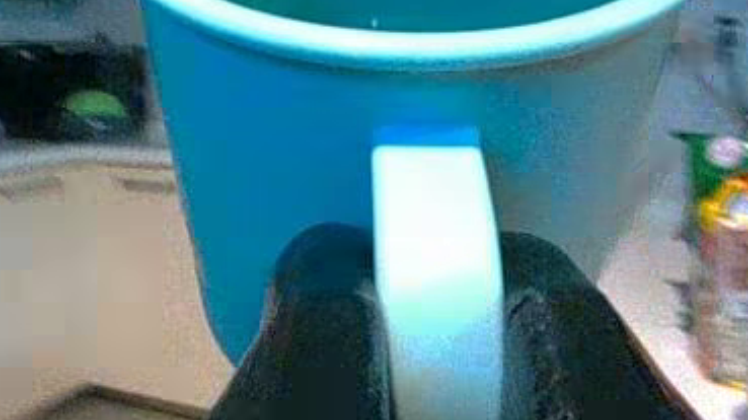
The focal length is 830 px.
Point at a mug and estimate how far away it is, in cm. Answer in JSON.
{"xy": [408, 7], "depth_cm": 15.7}
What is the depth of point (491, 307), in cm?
7.3
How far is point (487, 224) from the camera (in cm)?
7.8
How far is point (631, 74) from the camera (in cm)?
9.6
